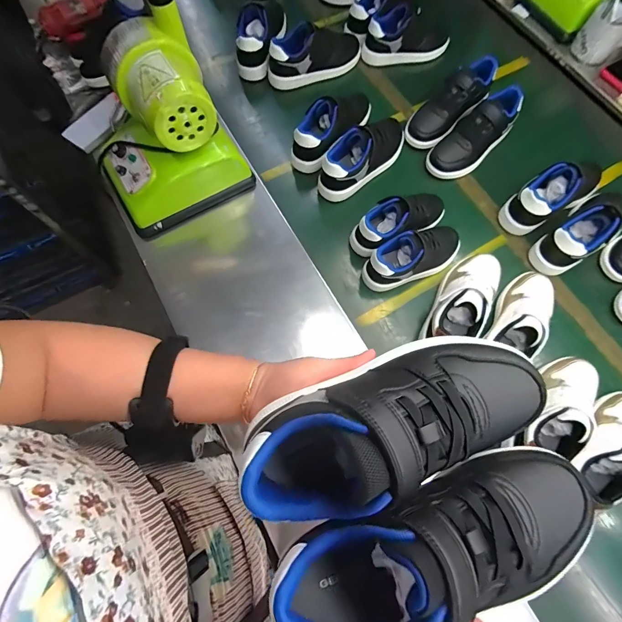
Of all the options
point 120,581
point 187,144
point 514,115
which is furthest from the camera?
point 514,115

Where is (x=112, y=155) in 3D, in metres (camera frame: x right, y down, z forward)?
(-0.346, -0.272, 0.603)

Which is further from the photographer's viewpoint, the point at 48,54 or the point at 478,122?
the point at 48,54

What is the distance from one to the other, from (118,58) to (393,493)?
0.614 metres

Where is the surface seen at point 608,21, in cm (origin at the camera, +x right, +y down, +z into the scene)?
(62.4, -60.8, 72.5)

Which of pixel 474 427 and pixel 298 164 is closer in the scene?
pixel 474 427

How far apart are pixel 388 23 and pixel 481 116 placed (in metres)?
0.310

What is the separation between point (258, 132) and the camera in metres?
0.761

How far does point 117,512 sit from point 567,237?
2.311ft

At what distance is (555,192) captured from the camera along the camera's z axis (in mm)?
641

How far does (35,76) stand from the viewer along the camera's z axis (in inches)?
52.59

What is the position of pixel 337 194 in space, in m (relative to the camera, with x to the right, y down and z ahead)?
(0.052, -0.230, 0.679)

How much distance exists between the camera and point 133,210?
0.590m

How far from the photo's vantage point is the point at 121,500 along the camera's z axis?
0.192m

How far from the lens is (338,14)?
2.813ft

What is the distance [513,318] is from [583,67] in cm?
68.1

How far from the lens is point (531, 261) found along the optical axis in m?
0.646

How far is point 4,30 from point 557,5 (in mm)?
1660

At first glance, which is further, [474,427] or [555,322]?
[555,322]

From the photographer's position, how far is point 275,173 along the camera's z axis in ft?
2.344

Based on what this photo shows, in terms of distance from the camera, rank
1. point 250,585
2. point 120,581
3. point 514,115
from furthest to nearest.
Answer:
point 514,115 → point 250,585 → point 120,581

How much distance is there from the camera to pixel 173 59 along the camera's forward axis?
1.652 feet

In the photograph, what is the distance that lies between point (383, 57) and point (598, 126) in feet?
1.769
